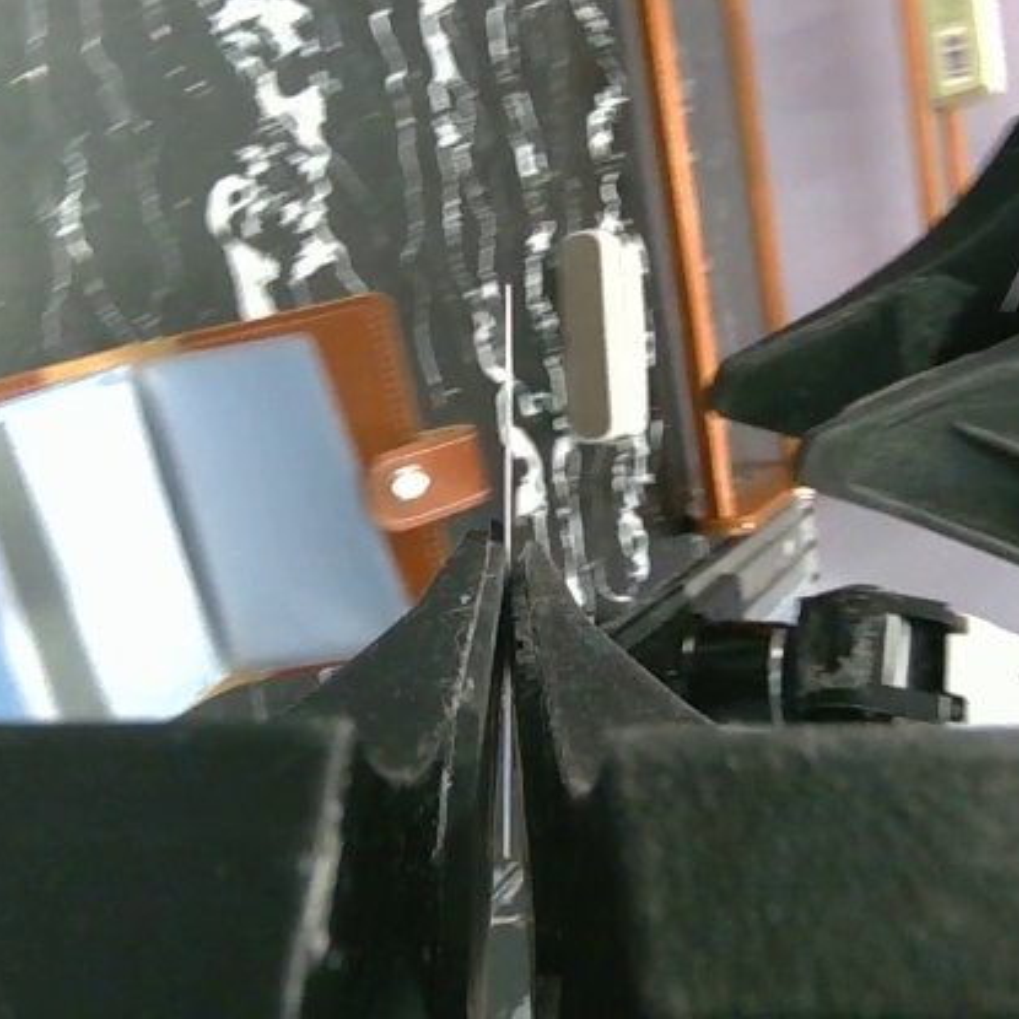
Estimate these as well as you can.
1. gripper aperture needed for the leather strap at (428, 480)? [centimeters]
2.2 cm
2. distance camera the leather strap at (428, 480)
[centimeters]
25.6 cm
